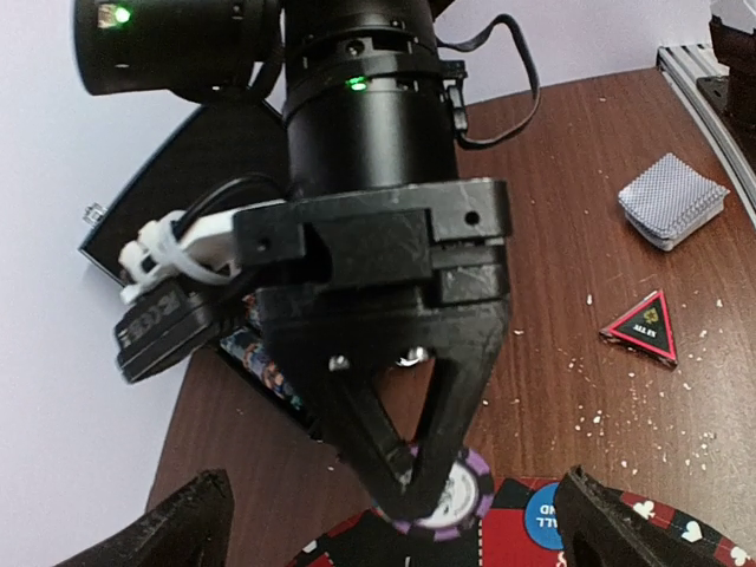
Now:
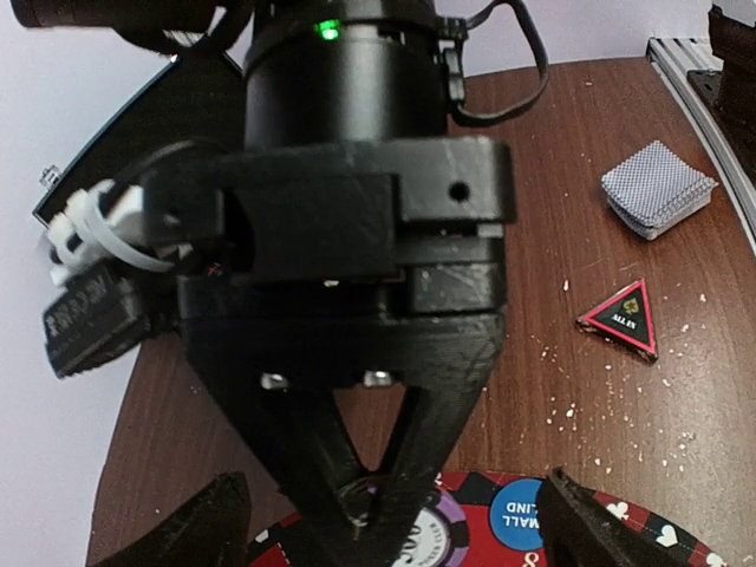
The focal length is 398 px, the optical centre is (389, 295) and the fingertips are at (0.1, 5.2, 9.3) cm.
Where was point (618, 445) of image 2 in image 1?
[643, 448]
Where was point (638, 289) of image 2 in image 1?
[657, 299]
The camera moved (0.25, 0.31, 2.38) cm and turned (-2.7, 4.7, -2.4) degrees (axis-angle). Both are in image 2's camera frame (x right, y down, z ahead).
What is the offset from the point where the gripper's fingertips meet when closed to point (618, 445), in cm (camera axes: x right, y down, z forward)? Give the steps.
In image 1: (643, 448)
Lens distortion: too large to triangulate
Depth by eye ≈ 22.5 cm
Right of the camera ≈ 15.4 cm
Down from the camera ≈ 10.1 cm
From the fingertips = (right, down, depth) − fingertips = (15.4, 10.1, 22.5) − (0.1, 5.2, 9.3) = (15.3, 4.9, 13.2) cm
Would closing now pinch that exact spot? no
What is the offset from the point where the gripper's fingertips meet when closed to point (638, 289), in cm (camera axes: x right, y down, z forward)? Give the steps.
In image 1: (657, 299)
Lens distortion: too large to triangulate
Depth by eye ≈ 26.3 cm
Right of the camera ≈ 18.9 cm
Down from the camera ≈ -0.4 cm
From the fingertips = (right, down, depth) − fingertips = (18.9, -0.4, 26.3) − (0.1, 5.2, 9.3) = (18.8, -5.6, 17.0) cm
Would closing now pinch that exact spot? no
